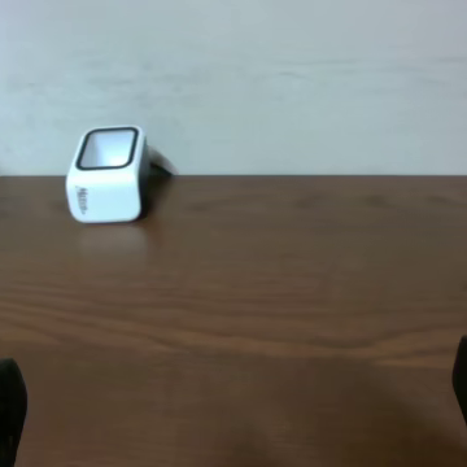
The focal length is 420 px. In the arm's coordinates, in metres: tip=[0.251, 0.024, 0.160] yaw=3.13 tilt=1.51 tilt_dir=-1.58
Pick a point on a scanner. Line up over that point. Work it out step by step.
Scanner: pixel (108, 174)
Where the gripper would land: below the image
Error right in the image ≈ -0.147 m
Error up in the image ≈ 0.401 m
Image right, in the arm's axes = (cos(yaw), sin(yaw)) = (cos(3.13), sin(3.13)) = (-1.000, 0.012)
Image up, in the arm's axes = (-sin(yaw), cos(yaw)) = (-0.012, -1.000)
Move = error right × image right + error up × image up = -0.147 × (-1.000, 0.012) + 0.401 × (-0.012, -1.000) = (0.142, -0.403) m
Target = tip + move = (0.251, 0.024) + (0.142, -0.403) = (0.393, -0.379) m
Distance to move = √(0.142² + (-0.403)²) = 0.427 m
Already lined up (within 0.02 m)? 0.427 ≥ 0.02, so no
